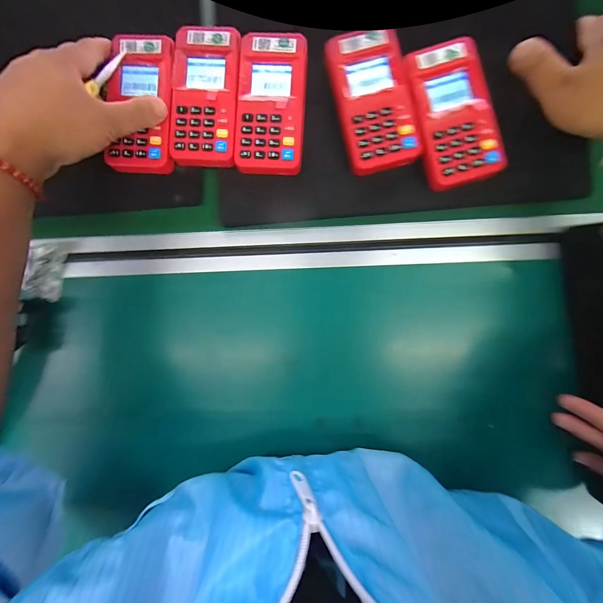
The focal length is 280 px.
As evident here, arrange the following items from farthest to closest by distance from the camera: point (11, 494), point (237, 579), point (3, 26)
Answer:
point (3, 26)
point (11, 494)
point (237, 579)

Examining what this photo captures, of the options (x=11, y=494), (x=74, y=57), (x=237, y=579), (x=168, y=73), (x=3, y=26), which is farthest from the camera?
(x=3, y=26)

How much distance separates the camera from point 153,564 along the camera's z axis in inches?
6.07

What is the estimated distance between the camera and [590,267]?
0.811 ft

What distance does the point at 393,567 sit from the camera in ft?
0.463

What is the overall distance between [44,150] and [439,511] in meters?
0.354

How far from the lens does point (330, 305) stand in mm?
531

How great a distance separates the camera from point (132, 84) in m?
0.328

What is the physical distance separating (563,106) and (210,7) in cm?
55.2

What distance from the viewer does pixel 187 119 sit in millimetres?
254

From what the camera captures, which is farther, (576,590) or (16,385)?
(16,385)

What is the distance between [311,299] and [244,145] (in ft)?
1.029

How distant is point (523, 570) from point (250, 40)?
41.2 cm

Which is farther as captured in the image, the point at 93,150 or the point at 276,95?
the point at 276,95

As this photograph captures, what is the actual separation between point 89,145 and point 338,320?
424 mm

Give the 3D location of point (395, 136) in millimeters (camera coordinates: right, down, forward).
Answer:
(84, -146, 245)

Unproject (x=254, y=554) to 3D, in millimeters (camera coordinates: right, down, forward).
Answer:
(-25, 132, 144)

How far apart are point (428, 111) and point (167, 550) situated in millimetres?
376

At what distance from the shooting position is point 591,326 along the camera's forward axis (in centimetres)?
24.6

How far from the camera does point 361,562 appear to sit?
0.138 metres

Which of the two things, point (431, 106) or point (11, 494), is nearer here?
point (11, 494)

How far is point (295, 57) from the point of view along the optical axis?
249 millimetres

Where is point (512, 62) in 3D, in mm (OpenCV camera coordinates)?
(180, -203, 235)
